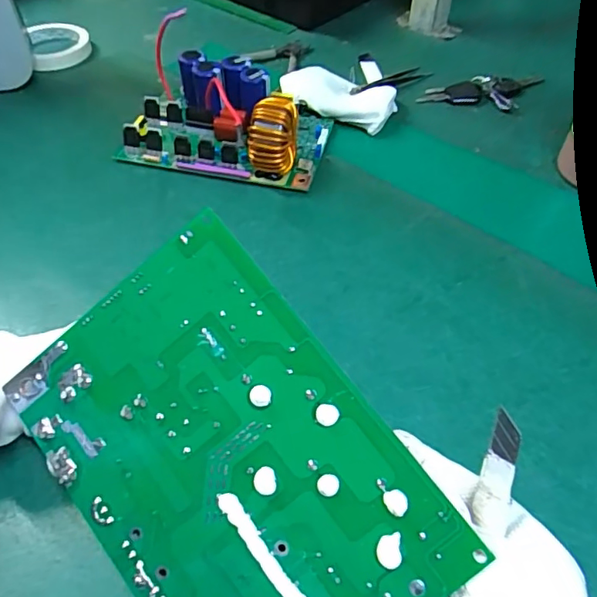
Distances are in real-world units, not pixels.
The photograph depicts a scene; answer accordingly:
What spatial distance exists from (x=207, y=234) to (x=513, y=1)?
2.612 feet

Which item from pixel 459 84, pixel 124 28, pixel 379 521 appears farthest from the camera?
pixel 124 28

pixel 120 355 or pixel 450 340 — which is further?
pixel 450 340

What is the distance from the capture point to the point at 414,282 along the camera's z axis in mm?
417

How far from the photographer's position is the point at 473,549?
214mm

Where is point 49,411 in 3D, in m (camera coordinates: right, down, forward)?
(-0.121, 0.055, 0.251)

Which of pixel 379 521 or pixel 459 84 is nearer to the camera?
pixel 379 521

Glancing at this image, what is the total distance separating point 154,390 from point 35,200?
31.6cm

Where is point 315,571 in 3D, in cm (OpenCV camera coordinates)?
(0.8, 11.8, 22.3)

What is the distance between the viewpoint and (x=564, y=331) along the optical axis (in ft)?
1.27

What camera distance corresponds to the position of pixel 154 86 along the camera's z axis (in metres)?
0.60

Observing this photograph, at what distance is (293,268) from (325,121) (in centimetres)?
21.5

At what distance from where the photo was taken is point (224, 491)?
23.3cm

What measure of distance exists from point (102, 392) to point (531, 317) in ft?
1.03

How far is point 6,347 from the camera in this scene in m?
0.28

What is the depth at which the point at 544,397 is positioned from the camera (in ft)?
1.15

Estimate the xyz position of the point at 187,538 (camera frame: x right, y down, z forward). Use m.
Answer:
(-0.050, 0.109, 0.233)

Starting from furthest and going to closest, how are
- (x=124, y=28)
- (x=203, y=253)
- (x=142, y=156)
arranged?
(x=124, y=28) → (x=142, y=156) → (x=203, y=253)

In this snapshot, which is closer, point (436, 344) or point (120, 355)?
point (120, 355)

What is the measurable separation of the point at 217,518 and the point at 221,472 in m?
0.02

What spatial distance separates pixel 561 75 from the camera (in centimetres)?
65.2

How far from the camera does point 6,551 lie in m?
0.29

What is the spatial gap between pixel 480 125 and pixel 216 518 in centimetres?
50.4
